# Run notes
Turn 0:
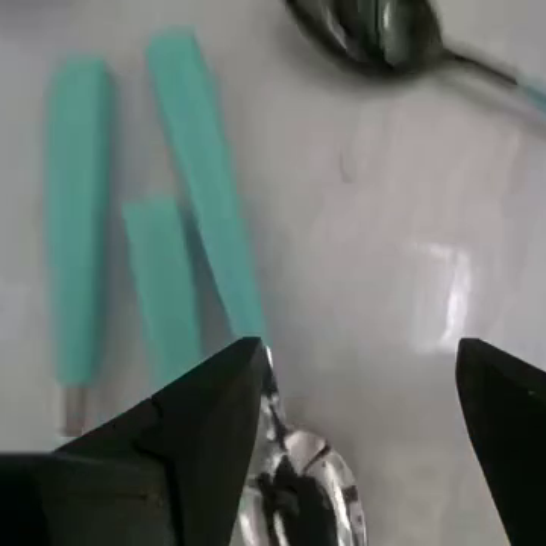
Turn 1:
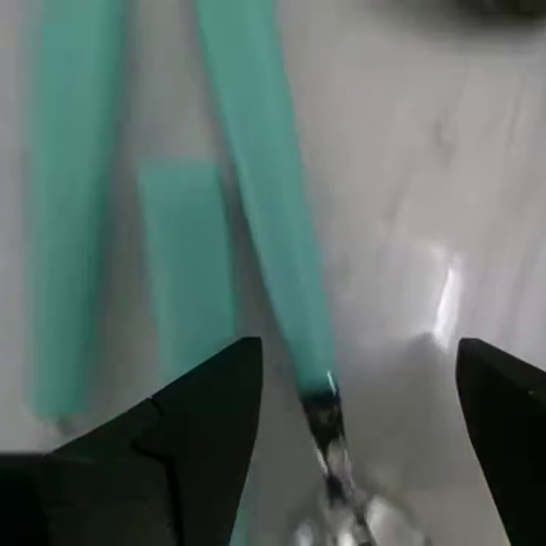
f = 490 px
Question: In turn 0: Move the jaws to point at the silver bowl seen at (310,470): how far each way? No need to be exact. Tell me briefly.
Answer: Translate 1 cm to the left and 6 cm down.

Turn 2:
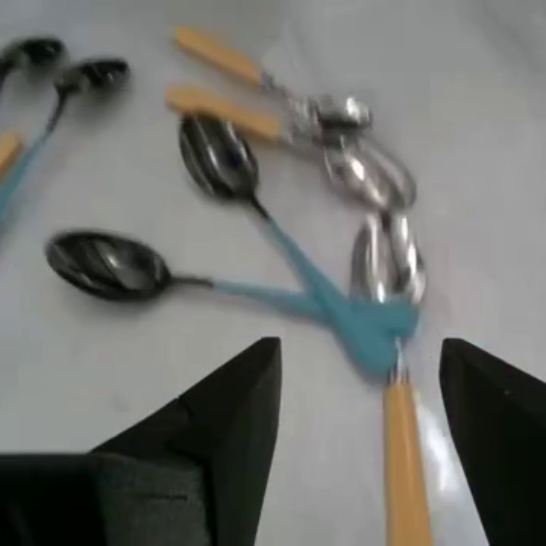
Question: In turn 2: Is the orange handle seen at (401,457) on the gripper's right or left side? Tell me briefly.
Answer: For the orange handle seen at (401,457), it's right.

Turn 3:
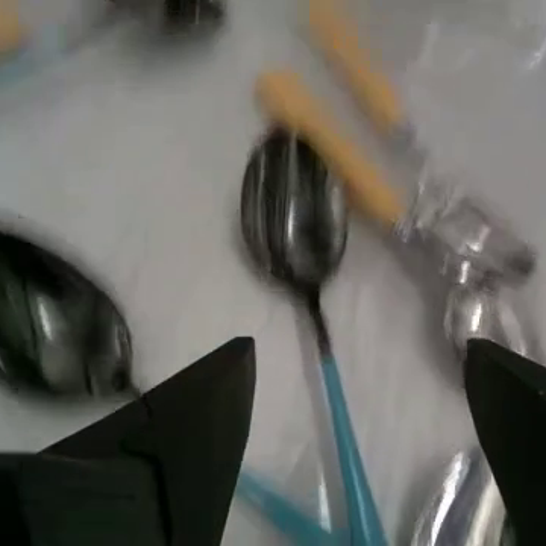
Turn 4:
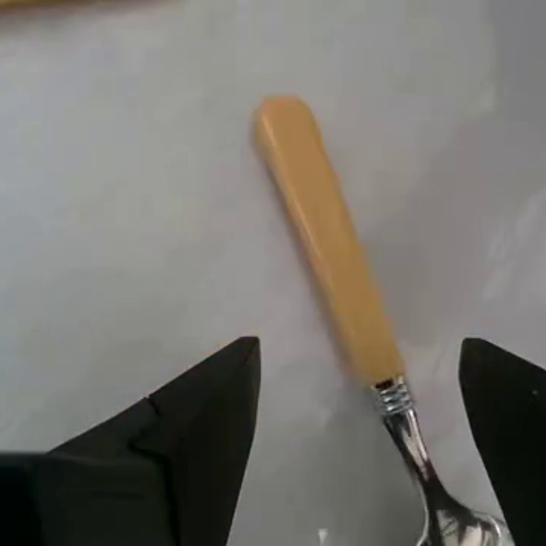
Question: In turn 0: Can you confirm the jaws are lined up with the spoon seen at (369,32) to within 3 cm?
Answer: no

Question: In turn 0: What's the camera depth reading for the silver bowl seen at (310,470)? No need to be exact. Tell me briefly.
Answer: Close to 16 cm.

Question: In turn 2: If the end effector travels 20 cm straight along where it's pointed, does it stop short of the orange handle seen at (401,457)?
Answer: no

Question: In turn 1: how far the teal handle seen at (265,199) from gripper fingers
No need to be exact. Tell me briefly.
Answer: 4 cm, roughly.

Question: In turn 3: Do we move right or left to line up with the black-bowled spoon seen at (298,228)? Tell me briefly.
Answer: It's left for the black-bowled spoon seen at (298,228).

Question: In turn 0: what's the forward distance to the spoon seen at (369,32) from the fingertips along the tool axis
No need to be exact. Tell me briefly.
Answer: Roughly 10 cm.

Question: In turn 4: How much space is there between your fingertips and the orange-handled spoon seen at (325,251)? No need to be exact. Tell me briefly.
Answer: roughly 4 cm

